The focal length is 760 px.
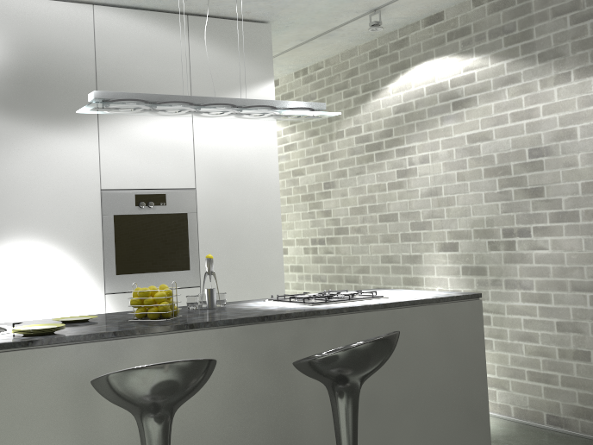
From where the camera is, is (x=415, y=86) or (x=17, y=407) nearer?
(x=17, y=407)

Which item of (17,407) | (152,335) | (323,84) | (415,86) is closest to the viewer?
(17,407)

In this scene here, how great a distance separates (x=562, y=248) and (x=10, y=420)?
11.6 feet

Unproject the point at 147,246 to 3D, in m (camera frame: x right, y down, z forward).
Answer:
(-1.02, 0.16, 5.21)

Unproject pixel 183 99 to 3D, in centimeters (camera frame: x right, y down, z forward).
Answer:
(-61, -66, 404)

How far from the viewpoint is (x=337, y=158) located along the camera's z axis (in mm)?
7055

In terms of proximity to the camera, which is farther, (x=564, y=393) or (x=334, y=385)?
(x=564, y=393)

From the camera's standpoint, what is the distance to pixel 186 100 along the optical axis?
4.05m

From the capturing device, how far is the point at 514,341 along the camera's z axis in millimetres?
5370

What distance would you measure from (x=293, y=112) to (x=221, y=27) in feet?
5.28

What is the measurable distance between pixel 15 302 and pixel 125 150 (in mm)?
1237

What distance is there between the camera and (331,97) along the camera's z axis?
7102 millimetres

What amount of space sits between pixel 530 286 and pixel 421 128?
156cm

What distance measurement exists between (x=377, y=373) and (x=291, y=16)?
9.92 feet

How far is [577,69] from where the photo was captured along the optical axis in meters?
4.85

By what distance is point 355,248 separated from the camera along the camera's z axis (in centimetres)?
687

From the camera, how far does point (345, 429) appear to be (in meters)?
3.12

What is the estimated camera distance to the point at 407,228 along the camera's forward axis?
6268 mm

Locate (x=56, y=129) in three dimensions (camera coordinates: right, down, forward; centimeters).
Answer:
(-157, -61, 492)

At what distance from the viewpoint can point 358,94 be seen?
6.75 m

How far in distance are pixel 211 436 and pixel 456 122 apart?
3.33 metres

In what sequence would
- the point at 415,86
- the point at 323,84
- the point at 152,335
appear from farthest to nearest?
the point at 323,84 > the point at 415,86 > the point at 152,335

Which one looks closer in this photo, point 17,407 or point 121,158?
point 17,407
